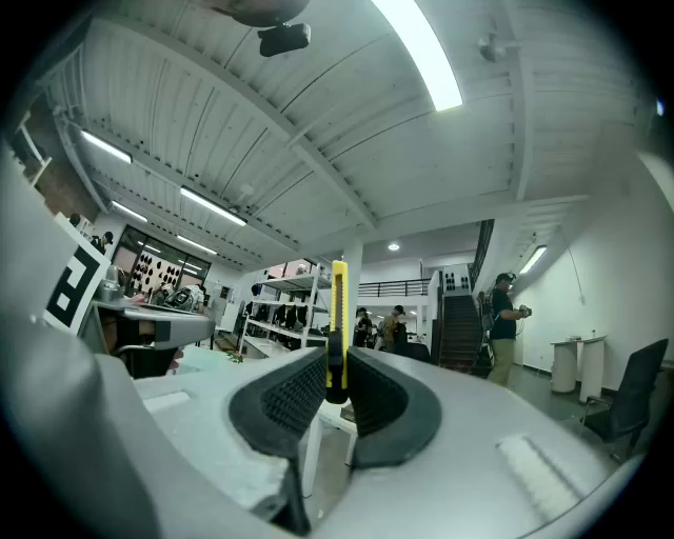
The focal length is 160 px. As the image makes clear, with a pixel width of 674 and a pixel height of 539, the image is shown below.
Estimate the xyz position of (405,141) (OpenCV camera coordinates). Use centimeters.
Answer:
(65.8, -123.8, 122.2)

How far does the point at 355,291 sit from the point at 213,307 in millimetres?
4996

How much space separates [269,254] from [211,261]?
2.648 meters

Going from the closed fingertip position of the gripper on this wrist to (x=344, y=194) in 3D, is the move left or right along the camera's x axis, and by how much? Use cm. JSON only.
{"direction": "right", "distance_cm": 9.0}

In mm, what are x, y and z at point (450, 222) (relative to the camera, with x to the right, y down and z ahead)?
(1441, -602, 1750)

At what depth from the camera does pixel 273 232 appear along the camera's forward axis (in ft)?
10.096

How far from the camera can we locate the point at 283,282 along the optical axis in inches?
109.65

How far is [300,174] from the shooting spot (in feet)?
5.902

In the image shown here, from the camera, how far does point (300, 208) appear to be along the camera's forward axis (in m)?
2.441

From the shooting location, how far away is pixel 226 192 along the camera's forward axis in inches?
84.99

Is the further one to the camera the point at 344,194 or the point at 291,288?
the point at 291,288

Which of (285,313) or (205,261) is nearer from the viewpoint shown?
(285,313)

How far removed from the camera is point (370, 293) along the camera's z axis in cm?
782.9

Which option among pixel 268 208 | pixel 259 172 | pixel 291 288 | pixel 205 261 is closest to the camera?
pixel 259 172

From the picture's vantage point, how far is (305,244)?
136.45 inches

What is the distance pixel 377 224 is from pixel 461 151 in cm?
150.1

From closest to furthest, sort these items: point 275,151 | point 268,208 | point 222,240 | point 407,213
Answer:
point 275,151 < point 407,213 < point 268,208 < point 222,240

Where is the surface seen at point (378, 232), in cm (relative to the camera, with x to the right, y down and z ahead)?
(62.3, -57.3, 235.7)

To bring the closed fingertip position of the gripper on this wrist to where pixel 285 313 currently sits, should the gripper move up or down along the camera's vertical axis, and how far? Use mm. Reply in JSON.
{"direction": "down", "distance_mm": 586}

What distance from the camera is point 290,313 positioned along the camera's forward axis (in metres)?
2.046

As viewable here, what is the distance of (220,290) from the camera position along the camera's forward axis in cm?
477.0

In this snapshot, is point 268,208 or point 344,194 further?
point 268,208

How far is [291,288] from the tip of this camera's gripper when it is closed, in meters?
3.320

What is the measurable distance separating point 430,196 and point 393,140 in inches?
35.76

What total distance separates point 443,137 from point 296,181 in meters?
1.763

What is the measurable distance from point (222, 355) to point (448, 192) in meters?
3.083

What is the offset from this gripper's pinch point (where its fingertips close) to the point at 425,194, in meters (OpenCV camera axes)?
(1.136, -1.020, 1.669)
